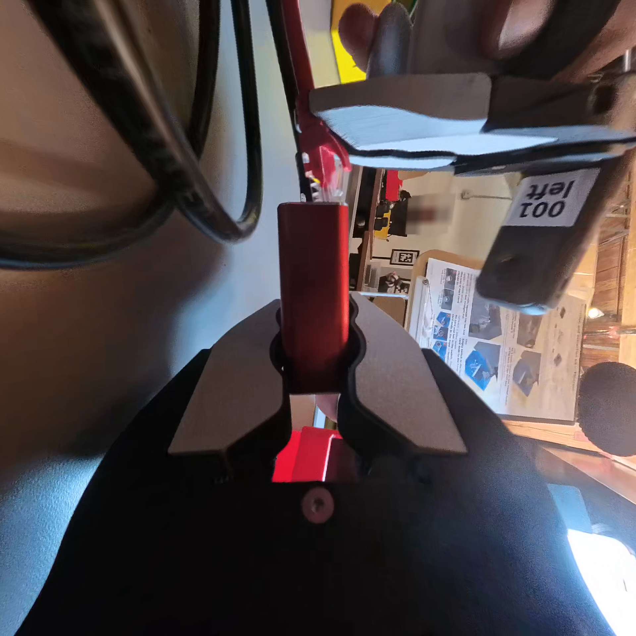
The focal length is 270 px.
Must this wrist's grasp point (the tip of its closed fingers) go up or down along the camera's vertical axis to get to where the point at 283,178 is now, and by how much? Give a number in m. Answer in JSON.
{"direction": "up", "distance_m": 0.087}

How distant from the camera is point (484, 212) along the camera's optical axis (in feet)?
14.652

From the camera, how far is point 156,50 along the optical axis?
7.7cm

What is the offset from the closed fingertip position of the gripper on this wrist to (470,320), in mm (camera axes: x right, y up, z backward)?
(308, -14, -393)

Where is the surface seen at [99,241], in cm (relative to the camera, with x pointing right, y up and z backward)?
(-5.6, 2.0, -6.8)

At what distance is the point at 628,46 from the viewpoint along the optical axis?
0.102 m

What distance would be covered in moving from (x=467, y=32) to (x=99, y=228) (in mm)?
125

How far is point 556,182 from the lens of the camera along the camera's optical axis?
15.2 cm

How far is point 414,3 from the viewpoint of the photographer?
308 mm

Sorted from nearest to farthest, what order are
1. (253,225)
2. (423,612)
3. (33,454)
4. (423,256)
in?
(423,612), (33,454), (253,225), (423,256)

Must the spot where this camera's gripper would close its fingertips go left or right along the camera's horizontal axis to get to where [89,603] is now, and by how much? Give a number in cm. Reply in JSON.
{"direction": "left", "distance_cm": 3.3}

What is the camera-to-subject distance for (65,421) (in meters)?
0.067

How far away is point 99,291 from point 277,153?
0.138 meters

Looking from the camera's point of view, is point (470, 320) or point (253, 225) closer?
point (253, 225)

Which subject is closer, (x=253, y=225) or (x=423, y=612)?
(x=423, y=612)

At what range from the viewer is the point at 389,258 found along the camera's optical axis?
309.2 cm

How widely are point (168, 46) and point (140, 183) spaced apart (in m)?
0.043

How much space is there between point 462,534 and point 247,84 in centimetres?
14.9

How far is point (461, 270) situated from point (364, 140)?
1.703 ft

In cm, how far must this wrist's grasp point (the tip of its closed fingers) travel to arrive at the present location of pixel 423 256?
44.7

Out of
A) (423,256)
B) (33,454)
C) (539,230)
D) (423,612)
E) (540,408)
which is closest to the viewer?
(423,612)

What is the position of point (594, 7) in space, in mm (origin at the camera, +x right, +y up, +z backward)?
(88, 99, -85)

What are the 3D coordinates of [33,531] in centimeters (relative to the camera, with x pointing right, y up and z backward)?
(-6.7, -5.0, -6.3)

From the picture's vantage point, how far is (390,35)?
0.337 feet

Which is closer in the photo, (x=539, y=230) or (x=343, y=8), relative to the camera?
(x=539, y=230)

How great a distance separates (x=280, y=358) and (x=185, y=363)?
1.58 inches

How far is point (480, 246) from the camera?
4.445m
